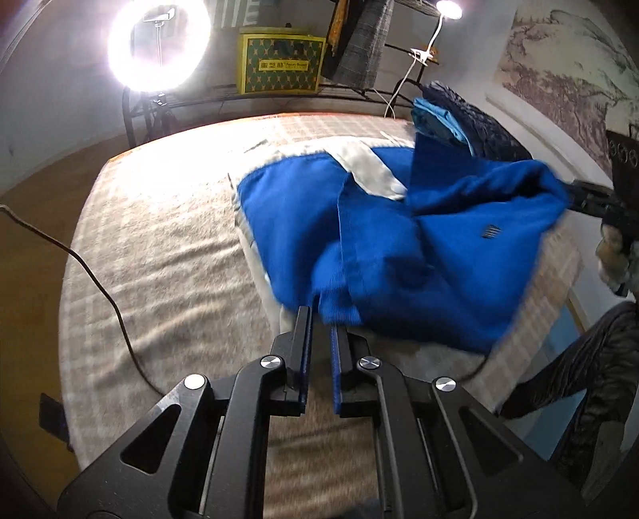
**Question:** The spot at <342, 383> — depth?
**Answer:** roughly 7.5cm

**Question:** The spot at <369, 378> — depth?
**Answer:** roughly 7.4cm

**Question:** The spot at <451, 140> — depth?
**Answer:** roughly 51.3cm

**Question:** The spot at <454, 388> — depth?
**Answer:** roughly 6.2cm

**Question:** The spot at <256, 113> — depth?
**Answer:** roughly 113.0cm

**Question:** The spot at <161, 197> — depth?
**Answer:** roughly 29.5cm

